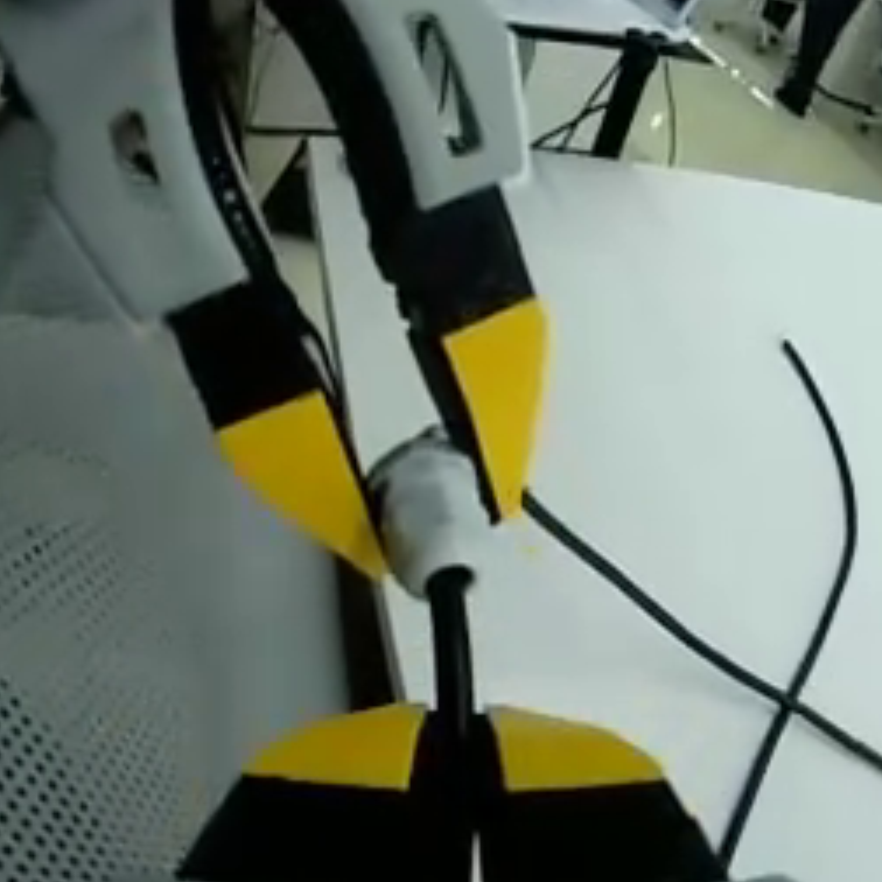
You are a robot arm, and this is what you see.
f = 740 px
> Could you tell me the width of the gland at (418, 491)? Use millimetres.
20 mm
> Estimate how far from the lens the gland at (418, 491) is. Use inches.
5.6 in
